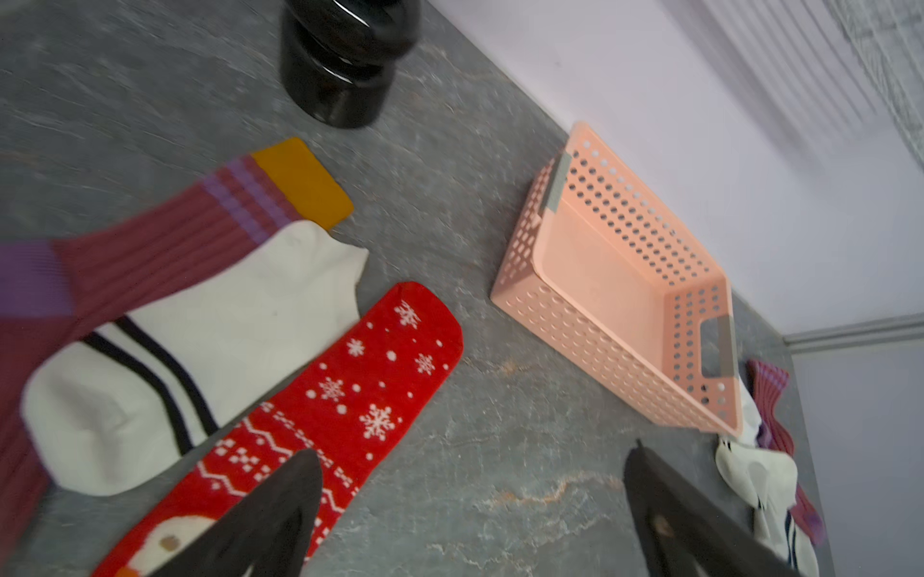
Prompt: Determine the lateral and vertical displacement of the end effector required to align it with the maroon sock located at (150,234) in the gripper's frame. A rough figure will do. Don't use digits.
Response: left: nineteen centimetres, then up: three centimetres

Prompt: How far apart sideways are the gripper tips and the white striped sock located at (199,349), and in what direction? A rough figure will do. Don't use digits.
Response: left: sixteen centimetres

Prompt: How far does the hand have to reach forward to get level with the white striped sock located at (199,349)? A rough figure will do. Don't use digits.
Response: ten centimetres

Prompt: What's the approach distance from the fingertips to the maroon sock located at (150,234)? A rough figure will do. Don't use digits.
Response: twelve centimetres

